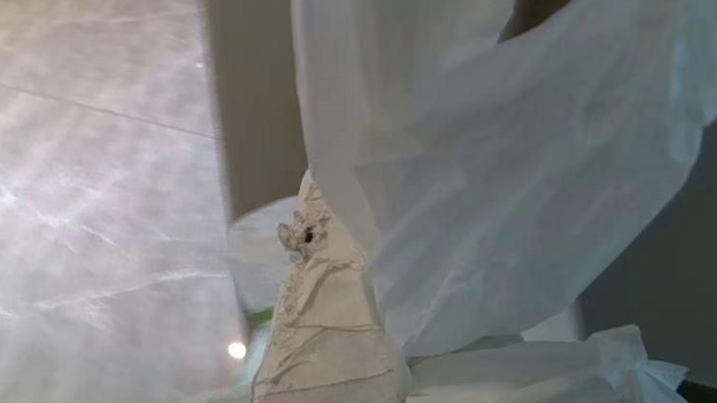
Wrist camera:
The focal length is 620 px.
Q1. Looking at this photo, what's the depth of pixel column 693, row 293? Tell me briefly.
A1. 0.677 m, roughly.

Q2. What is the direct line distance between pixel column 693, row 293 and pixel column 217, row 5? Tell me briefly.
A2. Estimated: 0.578 m.

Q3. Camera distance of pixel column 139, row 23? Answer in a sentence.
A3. It's roughly 1.391 m from the lens.

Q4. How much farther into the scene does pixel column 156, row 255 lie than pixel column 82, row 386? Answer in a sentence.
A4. The gap is 0.157 m.

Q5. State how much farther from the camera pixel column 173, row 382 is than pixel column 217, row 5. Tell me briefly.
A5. Looks like 0.423 m.

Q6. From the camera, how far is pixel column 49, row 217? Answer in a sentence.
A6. It's 0.975 m away.

